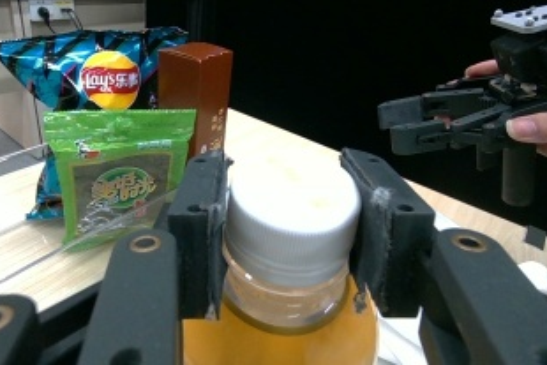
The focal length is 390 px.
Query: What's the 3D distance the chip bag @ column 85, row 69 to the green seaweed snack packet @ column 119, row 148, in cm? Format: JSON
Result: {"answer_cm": 8.9}
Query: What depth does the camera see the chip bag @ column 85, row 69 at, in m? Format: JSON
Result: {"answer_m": 0.340}
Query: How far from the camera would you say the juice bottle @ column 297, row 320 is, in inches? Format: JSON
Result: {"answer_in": 3.3}
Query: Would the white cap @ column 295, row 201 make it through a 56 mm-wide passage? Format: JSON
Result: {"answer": true}
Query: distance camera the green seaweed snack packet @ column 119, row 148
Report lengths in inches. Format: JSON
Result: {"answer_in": 12.1}
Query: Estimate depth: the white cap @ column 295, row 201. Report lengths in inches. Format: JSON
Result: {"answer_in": 3.2}
